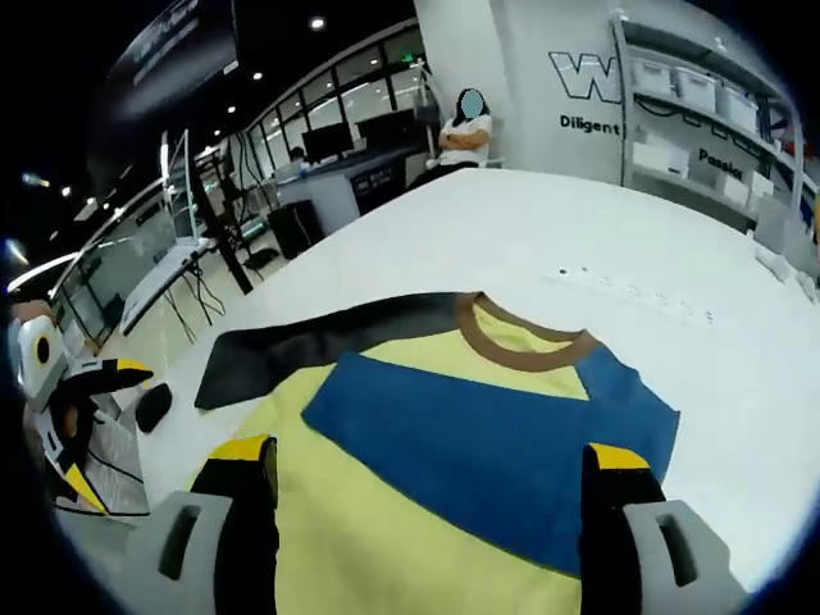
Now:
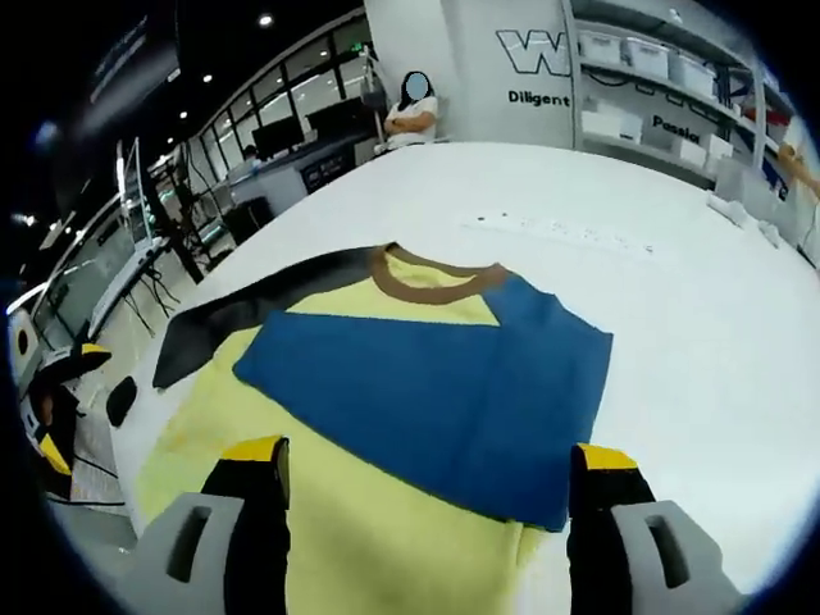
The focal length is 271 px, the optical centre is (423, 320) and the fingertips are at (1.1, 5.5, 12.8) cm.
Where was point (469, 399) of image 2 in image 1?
[560, 473]
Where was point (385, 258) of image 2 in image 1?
[472, 309]
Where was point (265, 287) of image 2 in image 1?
[335, 322]
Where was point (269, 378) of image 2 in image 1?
[345, 429]
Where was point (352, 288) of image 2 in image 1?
[437, 340]
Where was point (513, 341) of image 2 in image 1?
[598, 417]
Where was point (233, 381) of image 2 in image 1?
[302, 427]
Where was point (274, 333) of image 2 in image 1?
[348, 378]
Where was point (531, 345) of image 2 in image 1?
[613, 422]
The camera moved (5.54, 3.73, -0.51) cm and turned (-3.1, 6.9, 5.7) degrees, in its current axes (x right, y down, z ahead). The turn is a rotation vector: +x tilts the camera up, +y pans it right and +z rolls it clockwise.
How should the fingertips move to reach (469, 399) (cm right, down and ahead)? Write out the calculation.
Same point in image 1: (560, 473)
Lens distortion: too large to triangulate
Depth by eye ~ 16.4 cm
Right of the camera ~ 2.9 cm
Down from the camera ~ 5.0 cm
From the fingertips = (right, down, depth) - fingertips = (2.9, 5.0, 16.4) - (1.1, 5.5, 12.8) = (1.8, -0.5, 3.6) cm
If I closed now, would that point be between the fingertips? no
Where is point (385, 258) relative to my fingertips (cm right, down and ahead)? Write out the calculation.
Same point in image 1: (472, 309)
Lens distortion: small
Without the rotation = (472, 309) rotated by (3.1, -6.9, -5.7) degrees = (437, 291)
Shift in x = 437 - 385 = 52 px
Pixels from centre = 437 - 423 = 14 px
Depth = (focal length * move right - pixels from centre * move ahead) / shift = (271 * 5.54 - 14 * (-0.51)) / 52 = (1501.34 - (-7.14)) / 52 = 1508.48 / 52 = 29.0 cm
Right of the camera ~ -4.3 cm
Down from the camera ~ -6.8 cm
From the fingertips = (right, down, depth) - fingertips = (-4.3, -6.8, 29.0) - (1.1, 5.5, 12.8) = (-5.4, -12.3, 16.2) cm
If I closed now, would that point be between the fingertips? no
